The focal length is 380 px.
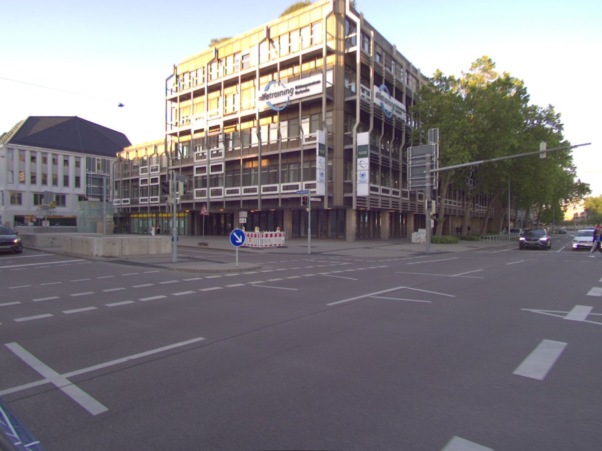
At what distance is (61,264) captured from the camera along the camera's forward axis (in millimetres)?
14307

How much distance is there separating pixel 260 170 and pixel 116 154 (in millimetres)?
33647

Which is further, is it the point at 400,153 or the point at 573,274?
the point at 400,153

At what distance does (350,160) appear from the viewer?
3314 centimetres

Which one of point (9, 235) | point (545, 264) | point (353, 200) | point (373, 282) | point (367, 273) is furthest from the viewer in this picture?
point (353, 200)

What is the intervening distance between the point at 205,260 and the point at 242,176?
71.9 ft

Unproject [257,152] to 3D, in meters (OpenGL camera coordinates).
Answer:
(-4.29, 7.02, -37.30)

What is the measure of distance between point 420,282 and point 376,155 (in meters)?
27.4

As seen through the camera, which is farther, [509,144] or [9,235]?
[509,144]

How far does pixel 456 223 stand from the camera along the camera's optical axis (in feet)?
204

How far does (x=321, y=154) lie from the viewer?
30.5 m

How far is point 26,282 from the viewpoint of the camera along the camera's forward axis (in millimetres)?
10186

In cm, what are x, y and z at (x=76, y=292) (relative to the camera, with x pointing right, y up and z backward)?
(-505, -147, -845)

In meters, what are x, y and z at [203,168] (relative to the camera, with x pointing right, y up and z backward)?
(-11.00, 6.33, -42.44)

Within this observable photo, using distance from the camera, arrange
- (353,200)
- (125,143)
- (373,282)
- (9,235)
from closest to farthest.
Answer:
(373,282), (9,235), (353,200), (125,143)

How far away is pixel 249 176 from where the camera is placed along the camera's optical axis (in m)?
38.1

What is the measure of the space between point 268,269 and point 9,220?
6028 cm

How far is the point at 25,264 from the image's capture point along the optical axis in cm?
1423

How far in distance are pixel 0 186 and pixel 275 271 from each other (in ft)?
209

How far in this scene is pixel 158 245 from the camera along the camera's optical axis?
1835 centimetres

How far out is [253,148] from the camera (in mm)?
37613

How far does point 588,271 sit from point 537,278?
375cm
